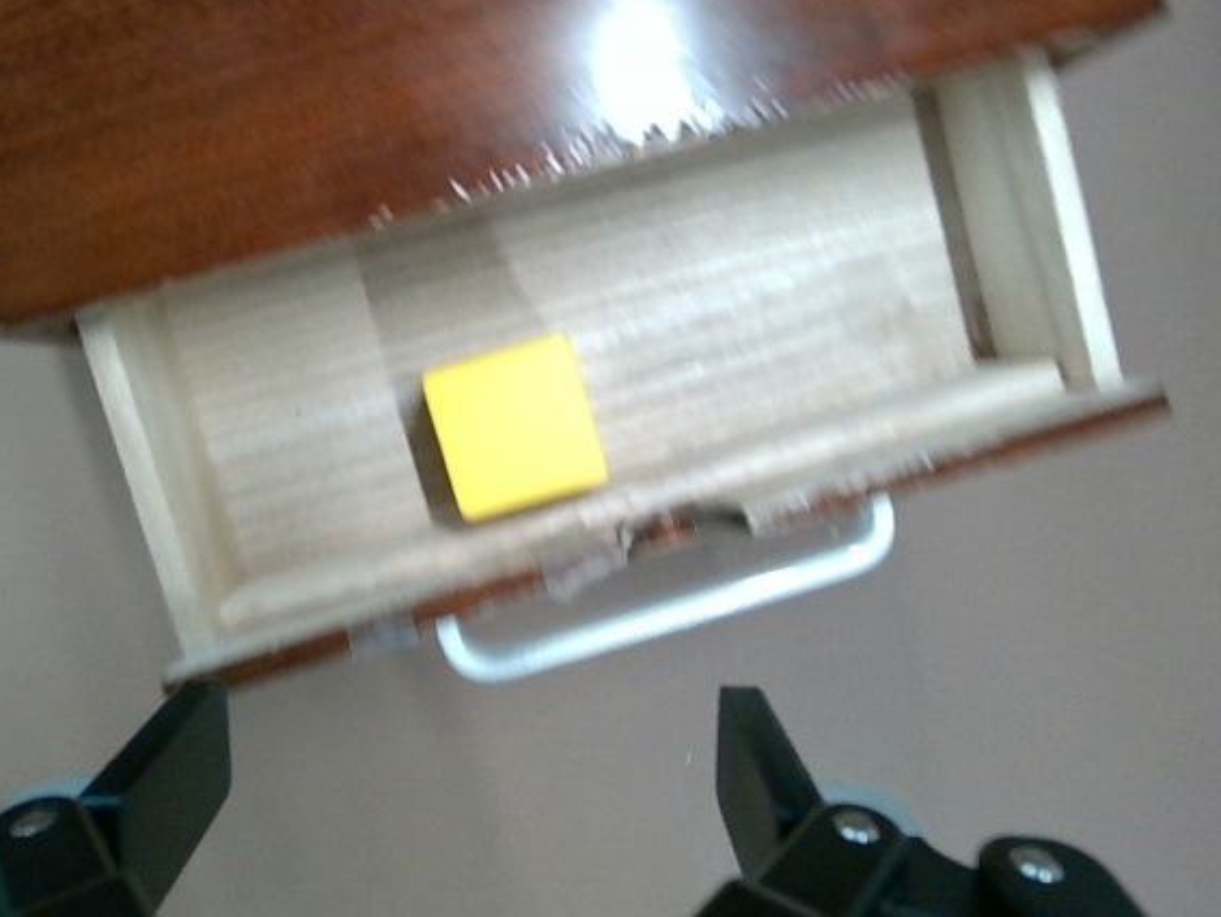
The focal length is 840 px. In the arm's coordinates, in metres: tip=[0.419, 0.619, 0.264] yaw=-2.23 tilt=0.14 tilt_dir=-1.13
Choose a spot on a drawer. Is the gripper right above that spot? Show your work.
Drawer: at (825, 307)
Where the gripper would land: (479, 601)
Error right in the image ≈ 0.133 m
Error up in the image ≈ 0.096 m
Image right, in the arm's axes = (cos(yaw), sin(yaw)) = (cos(-2.23), sin(-2.23)) = (-0.612, -0.790)
Image up, in the arm's axes = (-sin(yaw), cos(yaw)) = (0.790, -0.612)
Move = error right × image right + error up × image up = 0.133 × (-0.612, -0.790) + 0.096 × (0.790, -0.612) = (-0.006, -0.164) m
New position = tip + move = (0.419, 0.619) + (-0.006, -0.164) = (0.413, 0.455) m
Length of the move = √((-0.006)² + (-0.164)²) = 0.164 m
Lined up (within 0.02 m)? 0.164 ≥ 0.02, so no
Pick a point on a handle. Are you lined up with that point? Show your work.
Handle: at (805, 559)
Where the gripper would land: (479, 601)
Error right in the image ≈ 0.117 m
Error up in the image ≈ 0.003 m
Image right, in the arm's axes = (cos(yaw), sin(yaw)) = (cos(-2.23), sin(-2.23)) = (-0.612, -0.790)
Image up, in the arm's axes = (-sin(yaw), cos(yaw)) = (0.790, -0.612)
Move = error right × image right + error up × image up = 0.117 × (-0.612, -0.790) + 0.003 × (0.790, -0.612) = (-0.069, -0.094) m
New position = tip + move = (0.419, 0.619) + (-0.069, -0.094) = (0.350, 0.525) m
Length of the move = √((-0.069)² + (-0.094)²) = 0.117 m
Lined up (within 0.02 m)? 0.117 ≥ 0.02, so no
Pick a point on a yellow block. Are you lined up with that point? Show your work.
Yellow block: at (510, 408)
Where the gripper would land: (479, 601)
Error right in the image ≈ 0.011 m
Error up in the image ≈ 0.058 m
Image right, in the arm's axes = (cos(yaw), sin(yaw)) = (cos(-2.23), sin(-2.23)) = (-0.612, -0.790)
Image up, in the arm's axes = (-sin(yaw), cos(yaw)) = (0.790, -0.612)
Move = error right × image right + error up × image up = 0.011 × (-0.612, -0.790) + 0.058 × (0.790, -0.612) = (0.039, -0.044) m
New position = tip + move = (0.419, 0.619) + (0.039, -0.044) = (0.458, 0.575) m
Length of the move = √(0.039² + (-0.044)²) = 0.059 m
Lined up (within 0.02 m)? 0.059 ≥ 0.02, so no
